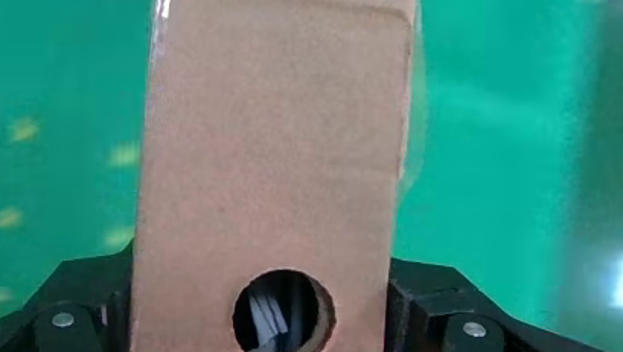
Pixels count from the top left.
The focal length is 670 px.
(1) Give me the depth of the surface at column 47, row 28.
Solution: Looks like 45.3 cm.
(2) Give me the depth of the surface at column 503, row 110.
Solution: Looks like 55.3 cm.
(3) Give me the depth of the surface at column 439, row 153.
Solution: Looks like 53.3 cm.
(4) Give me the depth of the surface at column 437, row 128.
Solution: Looks like 53.5 cm.
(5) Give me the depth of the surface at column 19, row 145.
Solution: Looks like 43.7 cm.
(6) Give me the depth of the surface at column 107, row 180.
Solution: Looks like 45.3 cm.
